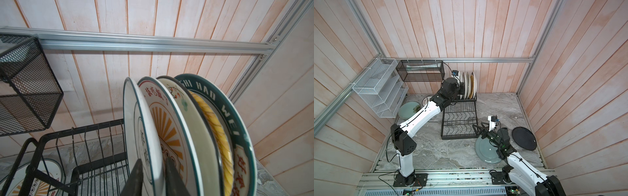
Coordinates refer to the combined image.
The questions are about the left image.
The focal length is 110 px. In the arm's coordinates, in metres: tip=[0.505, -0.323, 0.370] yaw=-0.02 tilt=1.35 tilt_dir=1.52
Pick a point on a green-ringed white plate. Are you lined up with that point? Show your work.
Green-ringed white plate: at (135, 118)
Where the gripper would land if lowered straight down: (152, 164)
Error right in the image ≈ -0.024 m
Error up in the image ≈ 0.085 m
Image right, in the arm's axes = (cos(yaw), sin(yaw)) = (cos(-0.02), sin(-0.02)) = (1.000, -0.020)
Image up, in the arm's axes = (-sin(yaw), cos(yaw)) = (0.020, 1.000)
Move = error right · image right + error up · image up = -0.024 · (1.000, -0.020) + 0.085 · (0.020, 1.000) = (-0.022, 0.085) m
Target = tip + move = (0.505, -0.323) + (-0.022, 0.085) = (0.483, -0.238) m
Distance to move = √((-0.022)² + 0.085²) = 0.088 m
Lined up (within 0.02 m)? 0.088 ≥ 0.02, so no
